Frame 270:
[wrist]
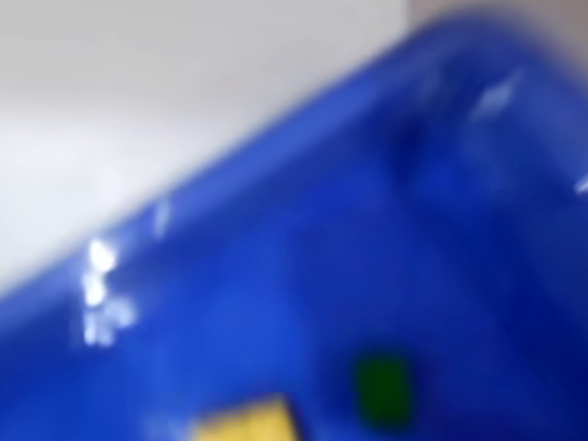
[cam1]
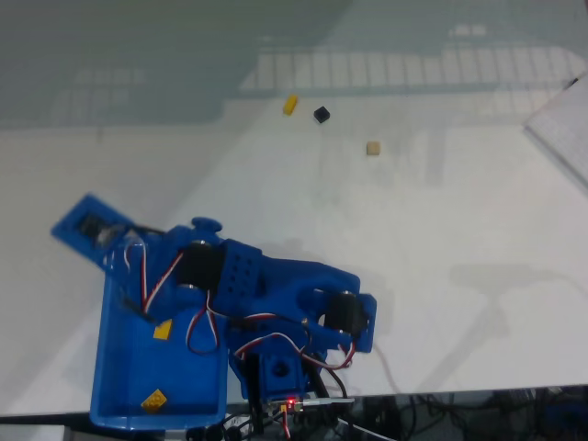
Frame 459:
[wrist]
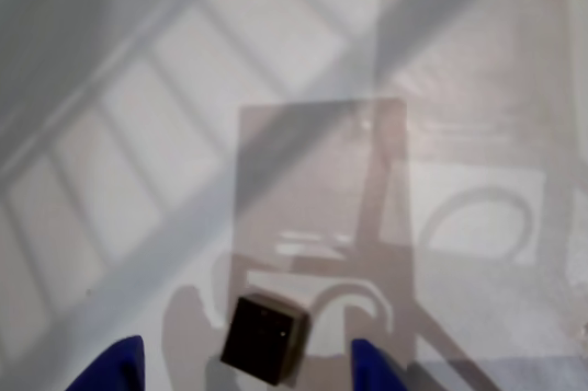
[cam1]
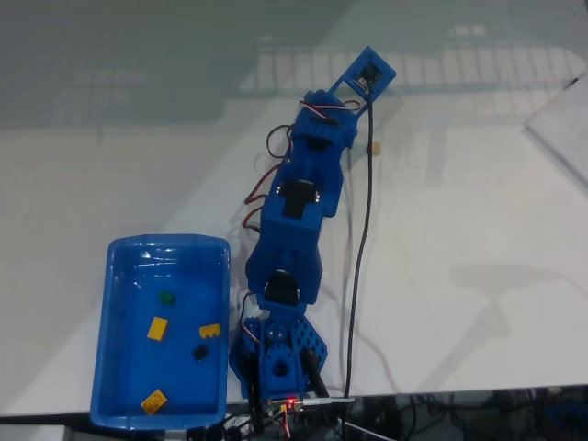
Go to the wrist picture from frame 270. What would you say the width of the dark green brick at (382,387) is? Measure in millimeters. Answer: 14 millimeters
